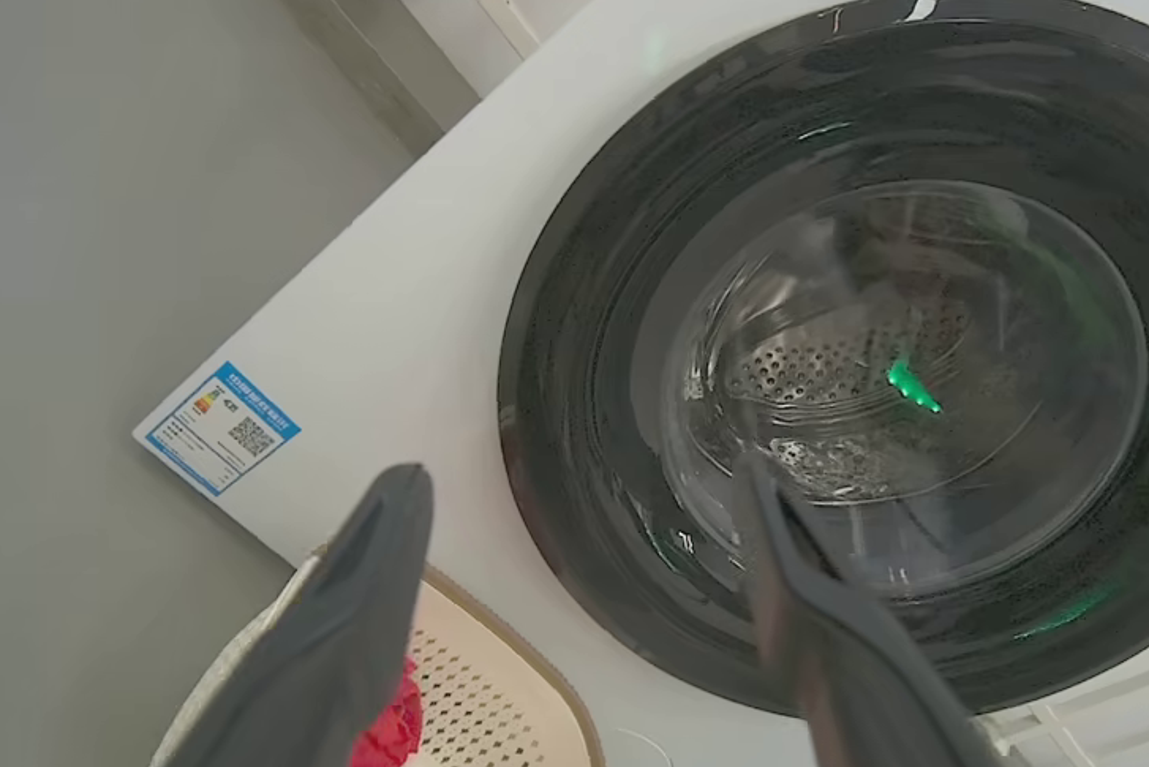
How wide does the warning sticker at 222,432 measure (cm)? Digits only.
6.3
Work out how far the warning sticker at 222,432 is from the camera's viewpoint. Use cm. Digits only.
54.7
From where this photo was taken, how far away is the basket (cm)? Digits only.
61.2
